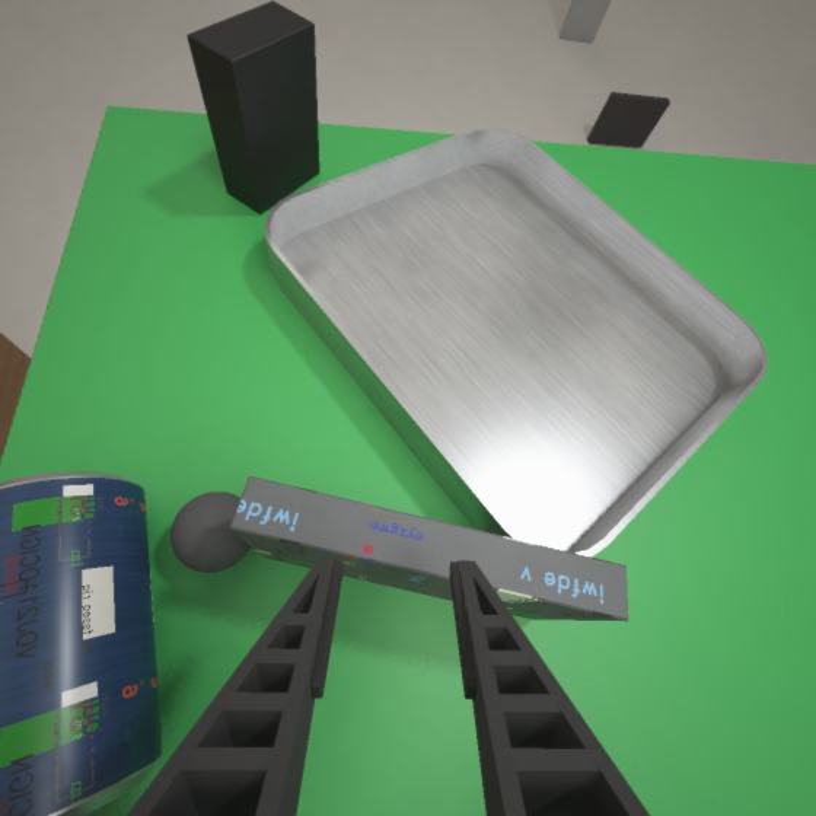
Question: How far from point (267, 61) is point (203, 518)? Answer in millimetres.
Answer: 278

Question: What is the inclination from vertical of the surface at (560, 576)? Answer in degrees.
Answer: 90

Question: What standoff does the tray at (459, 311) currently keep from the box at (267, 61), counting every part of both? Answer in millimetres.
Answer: 33

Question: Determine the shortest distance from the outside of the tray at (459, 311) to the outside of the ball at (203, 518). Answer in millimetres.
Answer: 97

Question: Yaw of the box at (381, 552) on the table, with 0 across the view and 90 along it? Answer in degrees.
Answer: 11

